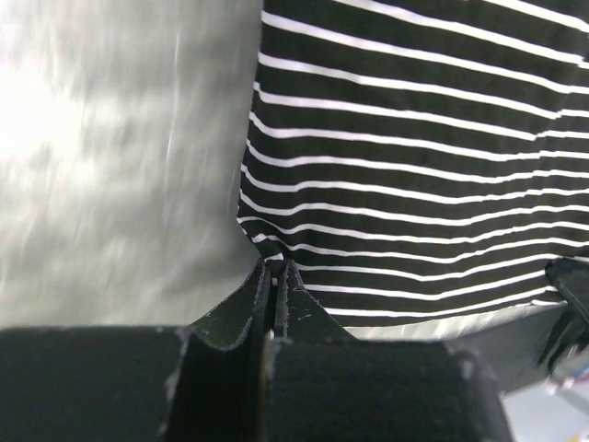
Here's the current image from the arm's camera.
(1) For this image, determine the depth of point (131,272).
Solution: Point (131,272) sits about 14.1 centimetres away.
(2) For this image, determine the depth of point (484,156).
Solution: Point (484,156) sits about 17.1 centimetres away.
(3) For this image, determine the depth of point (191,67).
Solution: Point (191,67) sits about 11.1 centimetres away.
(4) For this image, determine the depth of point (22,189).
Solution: Point (22,189) sits about 11.1 centimetres away.
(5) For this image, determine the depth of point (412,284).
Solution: Point (412,284) sits about 20.1 centimetres away.
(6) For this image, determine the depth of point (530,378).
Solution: Point (530,378) sits about 37.5 centimetres away.
